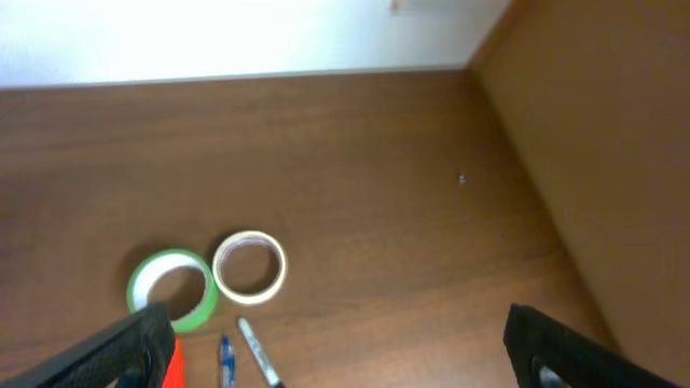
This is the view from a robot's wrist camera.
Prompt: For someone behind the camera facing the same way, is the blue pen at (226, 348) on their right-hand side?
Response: no

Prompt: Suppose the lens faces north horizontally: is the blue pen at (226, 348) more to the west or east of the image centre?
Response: west

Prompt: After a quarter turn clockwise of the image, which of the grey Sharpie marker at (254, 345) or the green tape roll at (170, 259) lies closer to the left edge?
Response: the grey Sharpie marker

